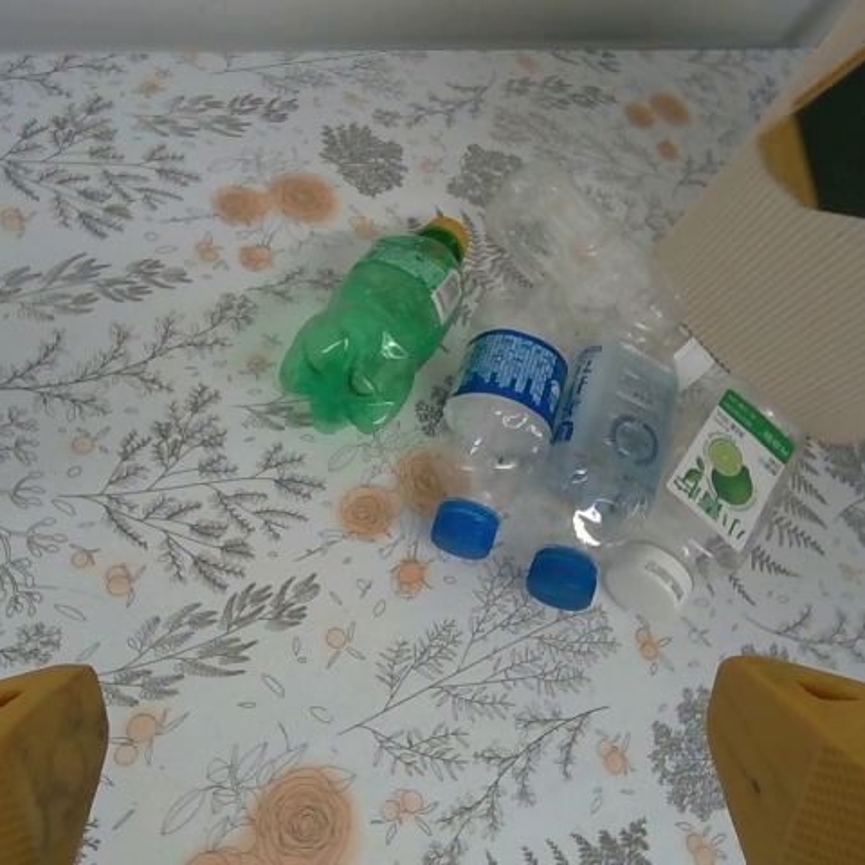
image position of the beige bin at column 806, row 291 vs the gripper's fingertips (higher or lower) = higher
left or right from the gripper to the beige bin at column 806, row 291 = right
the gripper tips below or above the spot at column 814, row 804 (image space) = above
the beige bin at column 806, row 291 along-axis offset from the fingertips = 32.9 cm
